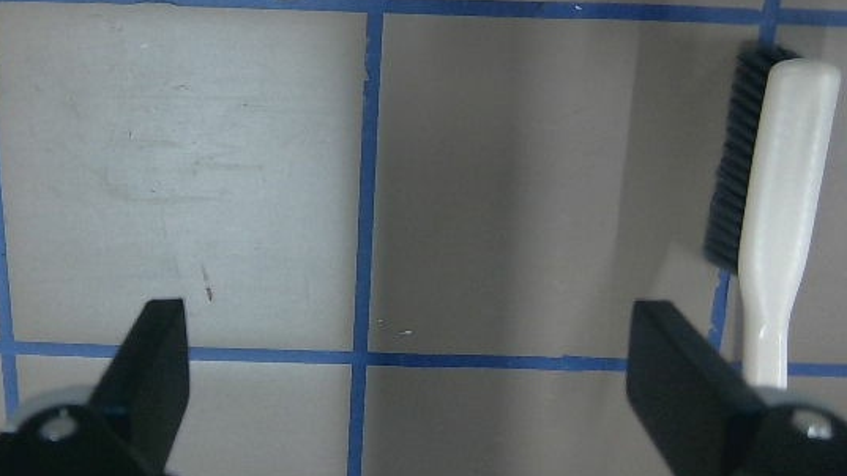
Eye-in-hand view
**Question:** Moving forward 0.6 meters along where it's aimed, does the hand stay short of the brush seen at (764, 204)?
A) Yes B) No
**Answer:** B)

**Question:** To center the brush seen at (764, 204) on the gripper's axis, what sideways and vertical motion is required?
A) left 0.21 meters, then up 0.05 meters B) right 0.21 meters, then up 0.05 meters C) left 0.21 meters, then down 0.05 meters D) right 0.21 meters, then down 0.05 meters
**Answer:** D)

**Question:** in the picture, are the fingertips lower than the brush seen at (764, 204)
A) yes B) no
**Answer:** A)

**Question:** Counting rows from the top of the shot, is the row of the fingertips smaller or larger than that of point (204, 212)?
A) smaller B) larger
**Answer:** B)

